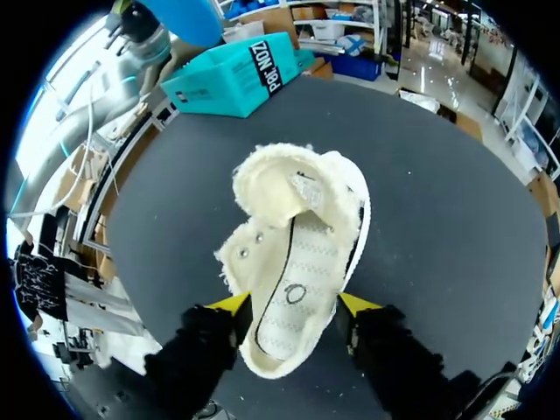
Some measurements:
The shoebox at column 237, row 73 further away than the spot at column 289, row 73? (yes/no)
no
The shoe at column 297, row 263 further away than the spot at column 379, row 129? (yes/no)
no
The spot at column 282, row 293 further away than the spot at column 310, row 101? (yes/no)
no
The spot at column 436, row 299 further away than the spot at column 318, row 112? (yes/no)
no
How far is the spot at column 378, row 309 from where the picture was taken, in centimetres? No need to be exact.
8
